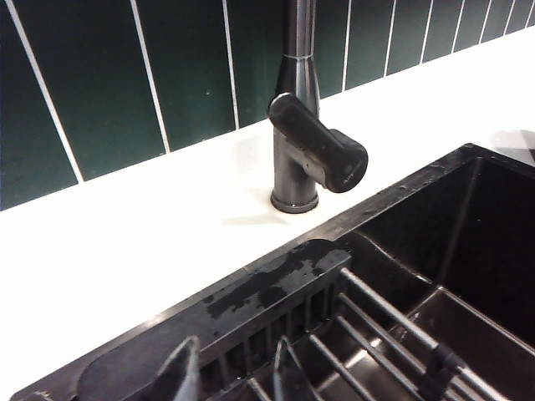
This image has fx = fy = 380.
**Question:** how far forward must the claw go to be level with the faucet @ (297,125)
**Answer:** 169 mm

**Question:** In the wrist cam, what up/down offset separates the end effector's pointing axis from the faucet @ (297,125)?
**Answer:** 5 mm up

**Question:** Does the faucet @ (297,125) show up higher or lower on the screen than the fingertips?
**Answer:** Higher

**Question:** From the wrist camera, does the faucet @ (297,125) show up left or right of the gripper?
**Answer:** Right

